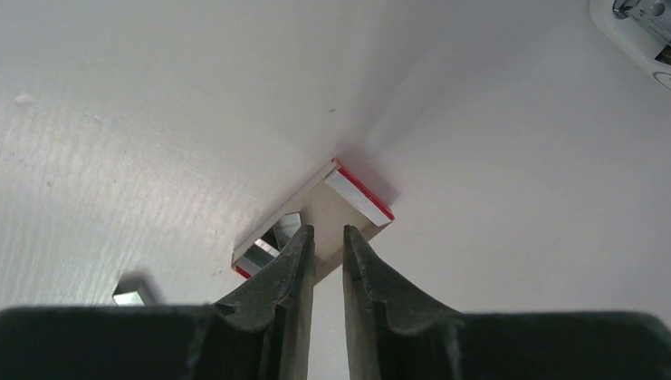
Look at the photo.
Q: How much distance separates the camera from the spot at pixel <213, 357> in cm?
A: 3.4 centimetres
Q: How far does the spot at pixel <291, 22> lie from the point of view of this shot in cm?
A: 13.7 centimetres
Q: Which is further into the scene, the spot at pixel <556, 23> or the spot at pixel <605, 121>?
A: the spot at pixel <605, 121>
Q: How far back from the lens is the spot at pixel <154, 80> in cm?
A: 14.0 centimetres
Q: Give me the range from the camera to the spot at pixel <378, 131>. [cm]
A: 16.1 centimetres
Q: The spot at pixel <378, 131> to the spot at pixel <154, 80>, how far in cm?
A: 8.7 centimetres
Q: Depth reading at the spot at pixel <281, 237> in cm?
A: 17.8 centimetres
